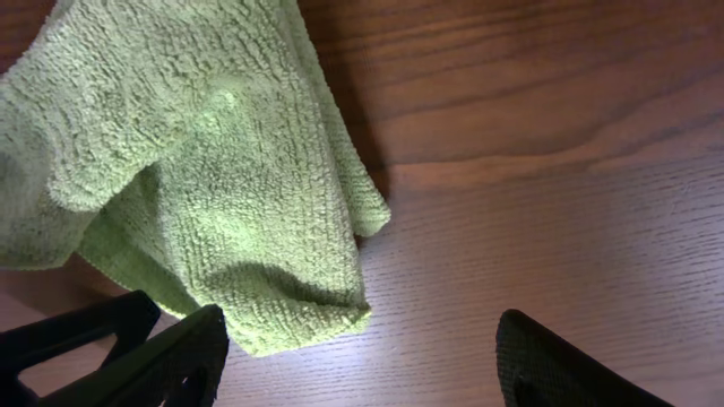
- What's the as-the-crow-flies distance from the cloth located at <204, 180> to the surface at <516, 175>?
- 0.160 m
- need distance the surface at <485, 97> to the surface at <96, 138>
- 0.175 m
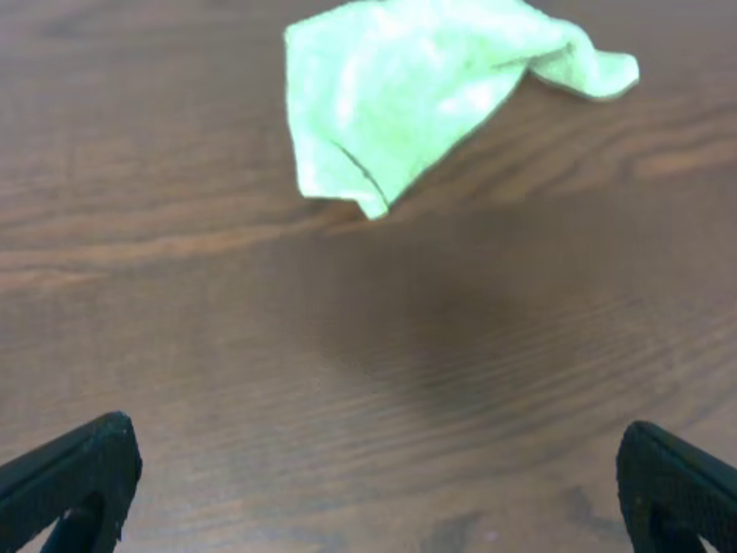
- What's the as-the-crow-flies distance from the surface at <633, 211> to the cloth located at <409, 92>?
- 0.172 m
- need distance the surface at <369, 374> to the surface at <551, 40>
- 0.254 m
